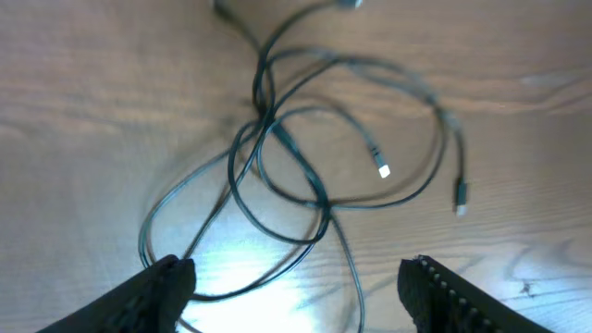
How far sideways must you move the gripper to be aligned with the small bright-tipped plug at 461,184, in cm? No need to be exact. 20 right
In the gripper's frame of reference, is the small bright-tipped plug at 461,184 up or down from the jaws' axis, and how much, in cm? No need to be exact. 11 down
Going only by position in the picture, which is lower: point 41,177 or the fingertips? the fingertips
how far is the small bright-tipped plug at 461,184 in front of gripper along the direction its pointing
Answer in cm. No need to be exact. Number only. 25
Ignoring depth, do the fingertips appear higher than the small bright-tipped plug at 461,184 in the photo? no
